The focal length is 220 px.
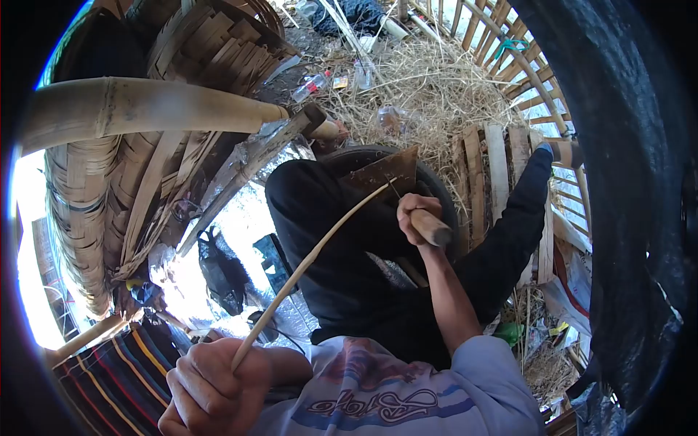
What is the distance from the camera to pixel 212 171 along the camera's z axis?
0.606 meters

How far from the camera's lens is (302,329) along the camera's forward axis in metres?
0.595

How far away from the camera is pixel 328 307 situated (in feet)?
1.361

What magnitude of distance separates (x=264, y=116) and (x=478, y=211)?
717 mm

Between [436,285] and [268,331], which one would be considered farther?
[268,331]

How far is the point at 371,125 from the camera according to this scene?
90.9 cm

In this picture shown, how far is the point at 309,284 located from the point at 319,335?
11.3 cm

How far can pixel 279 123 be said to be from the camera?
1.556 feet

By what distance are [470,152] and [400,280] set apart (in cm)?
52.0

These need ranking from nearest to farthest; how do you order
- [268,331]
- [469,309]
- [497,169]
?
[469,309], [268,331], [497,169]

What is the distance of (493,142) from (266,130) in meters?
0.697

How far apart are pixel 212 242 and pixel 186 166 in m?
0.297

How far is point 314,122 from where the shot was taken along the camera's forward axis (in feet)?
1.608

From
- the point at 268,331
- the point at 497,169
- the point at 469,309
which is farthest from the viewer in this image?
the point at 497,169

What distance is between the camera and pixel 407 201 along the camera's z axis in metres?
0.373

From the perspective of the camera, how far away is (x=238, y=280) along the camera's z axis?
0.620m

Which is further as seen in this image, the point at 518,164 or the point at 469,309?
the point at 518,164

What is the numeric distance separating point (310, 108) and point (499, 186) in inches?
24.95

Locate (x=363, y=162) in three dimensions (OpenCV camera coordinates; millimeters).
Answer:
(21, -163, 687)

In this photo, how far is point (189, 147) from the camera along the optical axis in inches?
15.65

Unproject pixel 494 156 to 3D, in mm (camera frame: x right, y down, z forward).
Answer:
(463, -196, 635)

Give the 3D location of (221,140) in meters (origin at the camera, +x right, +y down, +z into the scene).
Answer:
(-0.434, -0.234, 0.588)

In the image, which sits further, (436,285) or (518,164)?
(518,164)
